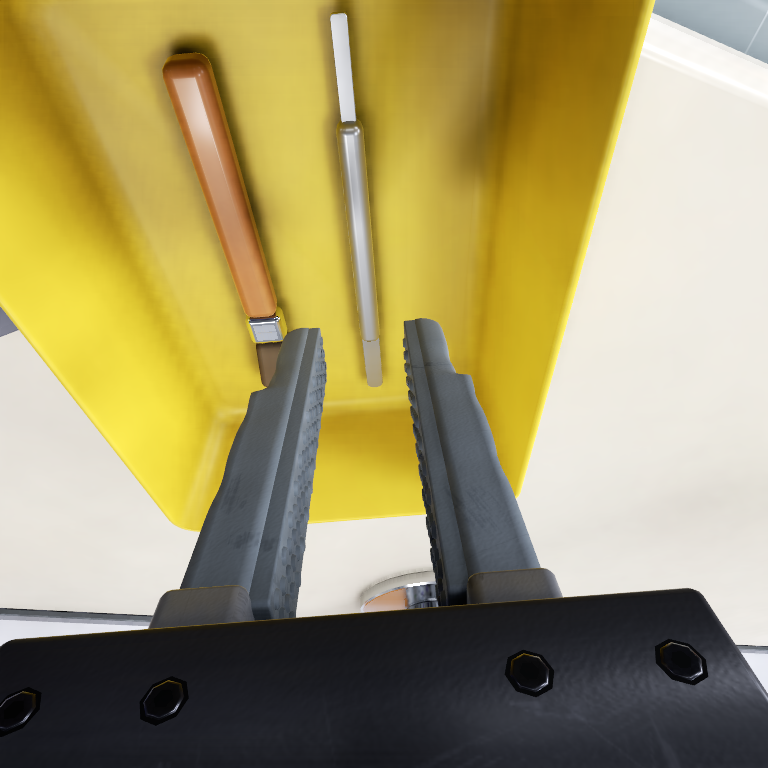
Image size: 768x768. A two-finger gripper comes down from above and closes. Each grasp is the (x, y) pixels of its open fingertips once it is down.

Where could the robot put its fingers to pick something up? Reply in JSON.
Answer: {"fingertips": [[316, 209], [399, 202]]}

